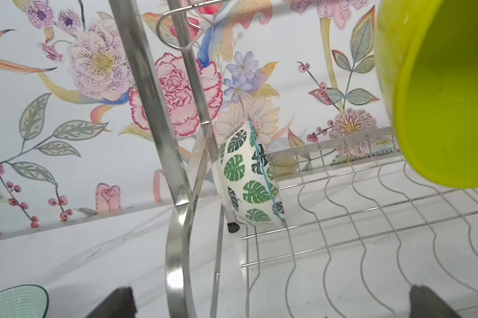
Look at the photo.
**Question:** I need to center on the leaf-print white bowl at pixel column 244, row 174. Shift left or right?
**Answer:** Left

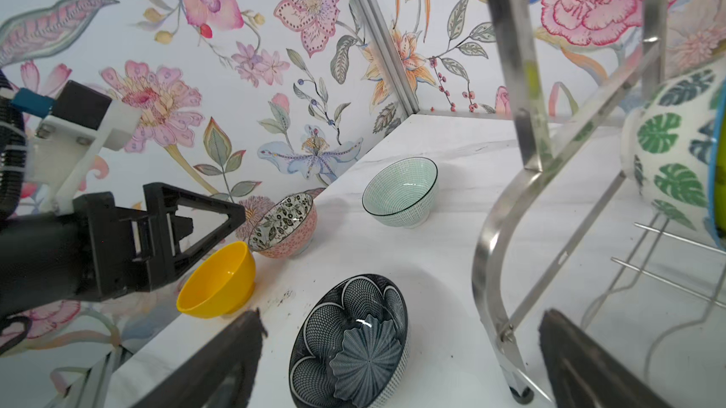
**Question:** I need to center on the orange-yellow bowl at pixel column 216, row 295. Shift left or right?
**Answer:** Left

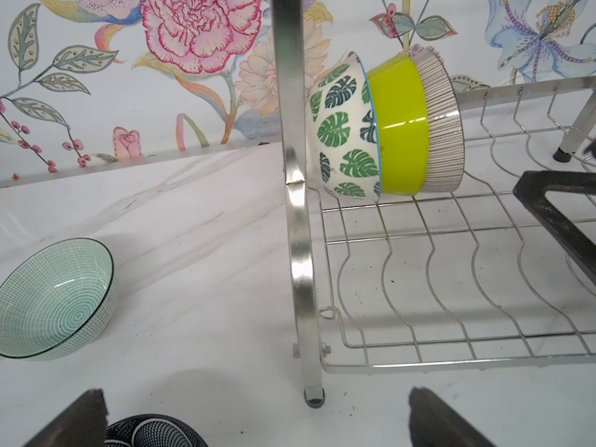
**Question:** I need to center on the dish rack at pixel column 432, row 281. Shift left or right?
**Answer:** Right

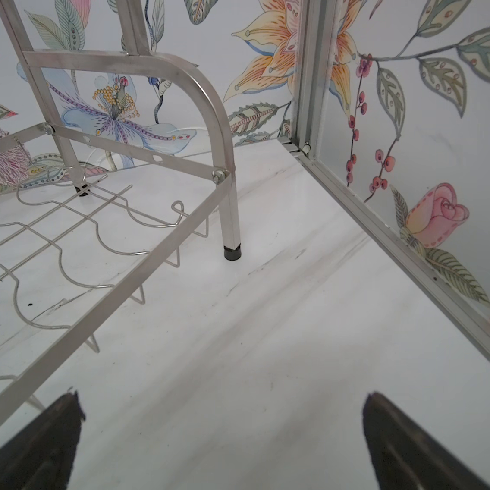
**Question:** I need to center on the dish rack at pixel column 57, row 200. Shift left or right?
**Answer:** Left

